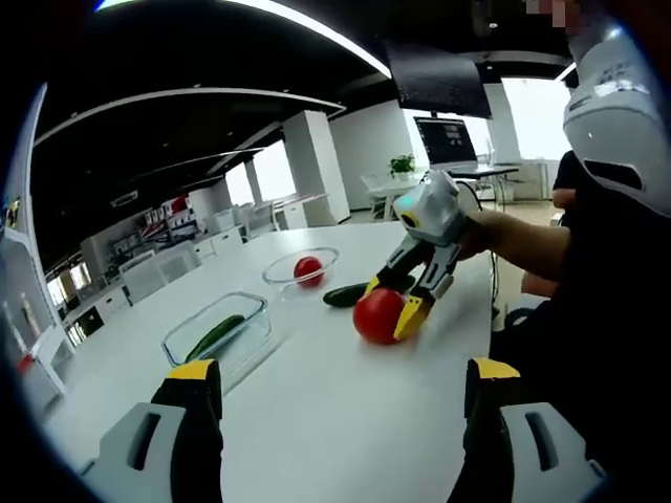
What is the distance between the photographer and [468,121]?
311.0cm

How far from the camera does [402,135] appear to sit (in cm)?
404.1

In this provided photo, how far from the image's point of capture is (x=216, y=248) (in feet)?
7.309

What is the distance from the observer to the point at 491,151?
3103mm

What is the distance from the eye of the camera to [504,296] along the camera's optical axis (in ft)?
4.199

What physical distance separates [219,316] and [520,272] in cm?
206.2

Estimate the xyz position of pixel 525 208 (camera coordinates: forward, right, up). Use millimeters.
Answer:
(2924, 3298, 847)

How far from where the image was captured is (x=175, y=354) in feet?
0.836

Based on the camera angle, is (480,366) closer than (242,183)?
Yes

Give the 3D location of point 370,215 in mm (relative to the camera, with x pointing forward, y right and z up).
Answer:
(4478, 567, 810)

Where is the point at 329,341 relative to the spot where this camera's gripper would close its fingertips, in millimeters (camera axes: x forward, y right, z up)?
(189, -17, -78)

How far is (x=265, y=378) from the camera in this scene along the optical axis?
0.850ft

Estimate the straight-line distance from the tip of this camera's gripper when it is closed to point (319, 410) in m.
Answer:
0.147

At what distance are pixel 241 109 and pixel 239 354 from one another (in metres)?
4.219

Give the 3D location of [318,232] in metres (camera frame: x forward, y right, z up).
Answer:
(0.994, -0.111, 0.103)

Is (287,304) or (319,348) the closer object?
(319,348)

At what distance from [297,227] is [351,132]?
9.431ft

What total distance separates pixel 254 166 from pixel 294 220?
3.420 m

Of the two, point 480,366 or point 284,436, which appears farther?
point 284,436

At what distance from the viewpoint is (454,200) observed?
9.32 inches

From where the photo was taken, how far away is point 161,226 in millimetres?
4515

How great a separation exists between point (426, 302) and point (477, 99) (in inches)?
43.17

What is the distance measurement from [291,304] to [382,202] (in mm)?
2379

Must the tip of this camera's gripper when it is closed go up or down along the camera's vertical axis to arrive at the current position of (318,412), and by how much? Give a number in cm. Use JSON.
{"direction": "down", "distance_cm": 12.4}

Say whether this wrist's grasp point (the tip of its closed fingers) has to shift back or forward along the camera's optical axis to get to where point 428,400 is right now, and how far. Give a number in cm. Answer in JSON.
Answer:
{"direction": "forward", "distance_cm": 5.7}

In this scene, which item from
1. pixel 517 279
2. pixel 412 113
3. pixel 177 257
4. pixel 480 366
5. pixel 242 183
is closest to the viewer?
pixel 480 366

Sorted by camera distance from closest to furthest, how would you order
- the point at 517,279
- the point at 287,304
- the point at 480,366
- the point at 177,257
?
1. the point at 480,366
2. the point at 287,304
3. the point at 177,257
4. the point at 517,279
